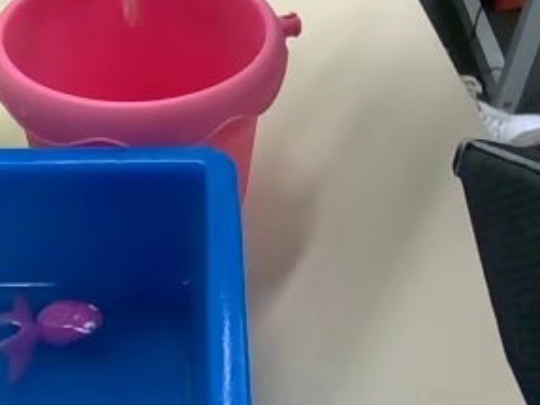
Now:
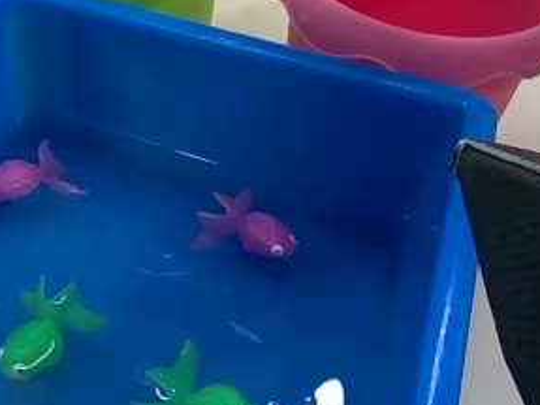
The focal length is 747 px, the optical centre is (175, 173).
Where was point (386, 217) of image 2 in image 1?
[166, 288]
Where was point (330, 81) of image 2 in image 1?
[67, 174]
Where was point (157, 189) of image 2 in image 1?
out of view
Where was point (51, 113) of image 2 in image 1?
out of view
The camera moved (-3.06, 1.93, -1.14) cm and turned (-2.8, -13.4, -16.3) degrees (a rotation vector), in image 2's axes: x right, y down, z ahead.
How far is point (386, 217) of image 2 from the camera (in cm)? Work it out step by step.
In image 1: (166, 288)
Lens distortion: small
Corrected for the turn = (166, 288) rotated by (2.8, 13.4, 16.3) degrees = (313, 271)
Shift in x = 313 - 386 = -73 px
Pixels from centre = 313 - 175 = 138 px
Depth = (focal length * move right - pixels from centre * move ahead) / shift = (747 * (-3.06) - 138 * (-1.14)) / (-73) = (-2285.82 - (-157.32)) / (-73) = -2128.5 / (-73) = 29.2 cm
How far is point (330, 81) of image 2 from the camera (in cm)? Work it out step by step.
In image 1: (67, 174)
Lens distortion: small
Corrected for the turn = (67, 174) rotated by (2.8, 13.4, 16.3) degrees = (250, 132)
Shift in x = 250 - 330 = -80 px
Pixels from centre = 250 - 175 = 75 px
Depth = (focal length * move right - pixels from centre * move ahead) / shift = (747 * (-3.06) - 75 * (-1.14)) / (-80) = (-2285.82 - (-85.5)) / (-80) = -2200.32 / (-80) = 27.5 cm
